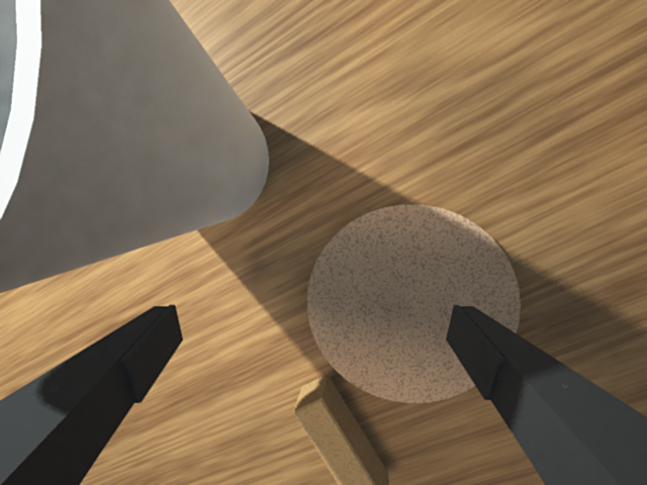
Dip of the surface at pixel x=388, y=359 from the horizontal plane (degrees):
0
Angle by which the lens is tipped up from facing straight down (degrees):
11
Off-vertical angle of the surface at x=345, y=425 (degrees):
1
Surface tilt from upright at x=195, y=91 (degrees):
7
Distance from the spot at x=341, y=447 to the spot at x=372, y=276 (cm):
8
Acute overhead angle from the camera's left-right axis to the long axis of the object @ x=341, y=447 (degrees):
58
